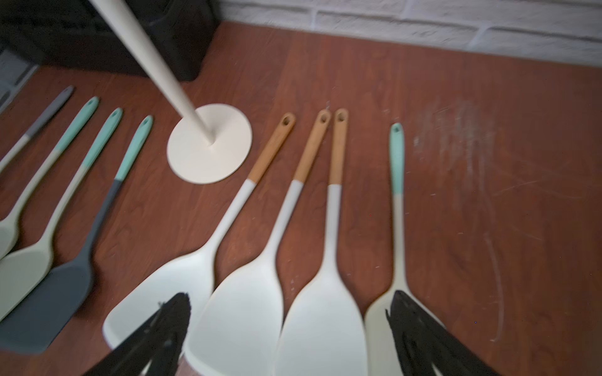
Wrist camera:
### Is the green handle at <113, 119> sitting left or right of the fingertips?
I'm going with left.

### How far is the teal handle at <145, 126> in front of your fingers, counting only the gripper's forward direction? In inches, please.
11.5 inches along the approach axis.

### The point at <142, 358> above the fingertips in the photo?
No.

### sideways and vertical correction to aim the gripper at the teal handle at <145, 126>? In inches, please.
Translate 9.7 inches left and 0.5 inches up.

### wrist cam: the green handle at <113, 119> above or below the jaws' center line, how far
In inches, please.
0.7 inches up.

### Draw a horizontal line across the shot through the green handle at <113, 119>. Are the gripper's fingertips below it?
Yes.

